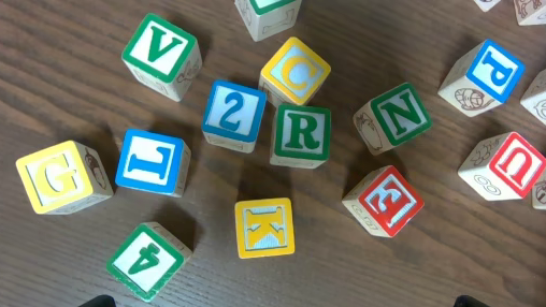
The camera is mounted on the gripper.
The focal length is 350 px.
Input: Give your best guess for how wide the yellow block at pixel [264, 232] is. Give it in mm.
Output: 30
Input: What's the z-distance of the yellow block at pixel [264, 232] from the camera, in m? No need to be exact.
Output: 0.18
